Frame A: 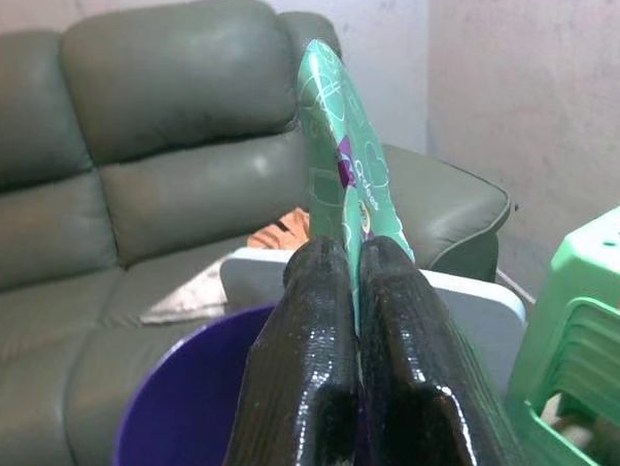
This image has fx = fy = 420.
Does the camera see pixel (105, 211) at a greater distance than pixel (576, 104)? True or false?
True.
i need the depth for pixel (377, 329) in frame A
68 mm.
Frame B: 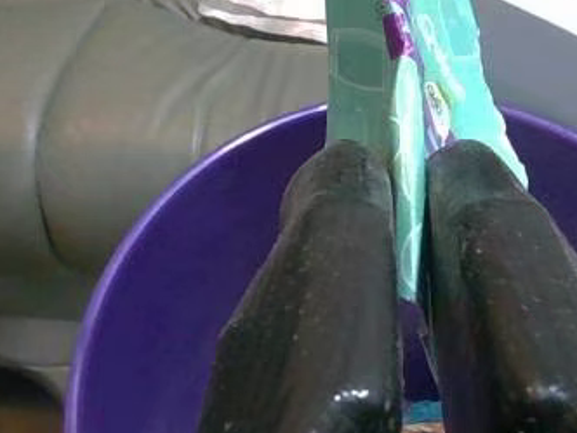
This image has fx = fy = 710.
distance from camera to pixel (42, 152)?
599 mm.
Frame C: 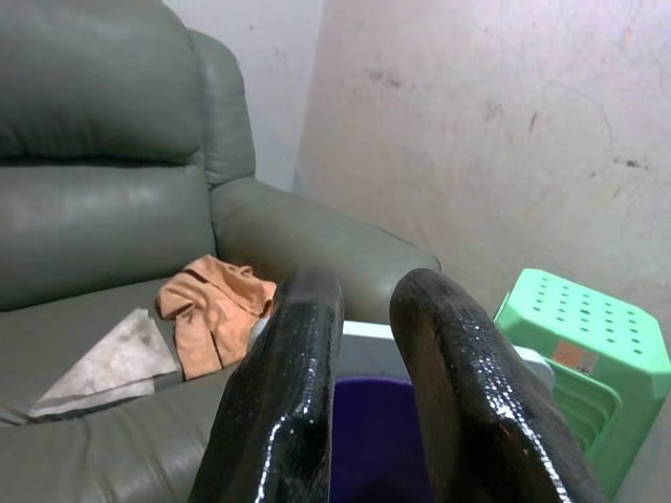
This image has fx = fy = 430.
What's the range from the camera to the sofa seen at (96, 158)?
855 mm.
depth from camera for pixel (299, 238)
882 mm.
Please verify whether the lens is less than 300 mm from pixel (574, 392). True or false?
False.
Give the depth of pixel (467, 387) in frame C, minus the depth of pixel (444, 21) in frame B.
-80 mm.
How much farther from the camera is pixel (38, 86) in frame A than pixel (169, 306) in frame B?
602 mm.
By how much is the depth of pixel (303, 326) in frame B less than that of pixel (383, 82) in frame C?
1185 mm.
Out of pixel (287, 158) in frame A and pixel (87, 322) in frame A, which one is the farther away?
Pixel (287, 158) in frame A.
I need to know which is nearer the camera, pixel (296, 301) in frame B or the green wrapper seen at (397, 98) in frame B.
Pixel (296, 301) in frame B.
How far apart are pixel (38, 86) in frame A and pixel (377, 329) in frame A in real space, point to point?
1136 mm.
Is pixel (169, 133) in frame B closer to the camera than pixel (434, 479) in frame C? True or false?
False.
